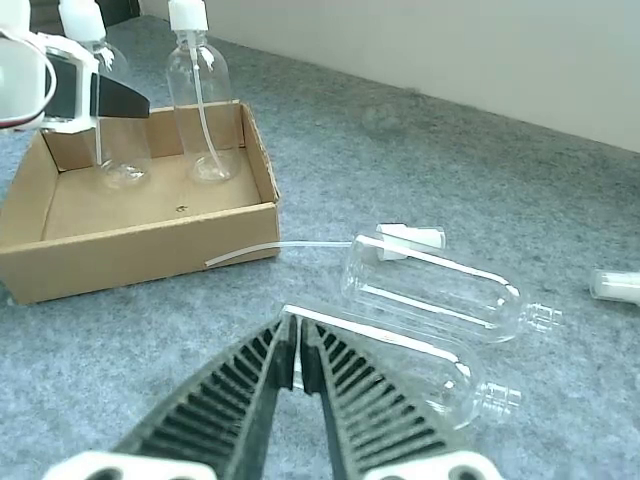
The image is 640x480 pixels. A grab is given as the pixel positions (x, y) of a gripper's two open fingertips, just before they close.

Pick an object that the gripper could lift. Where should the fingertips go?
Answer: [[354, 236], [463, 260]]

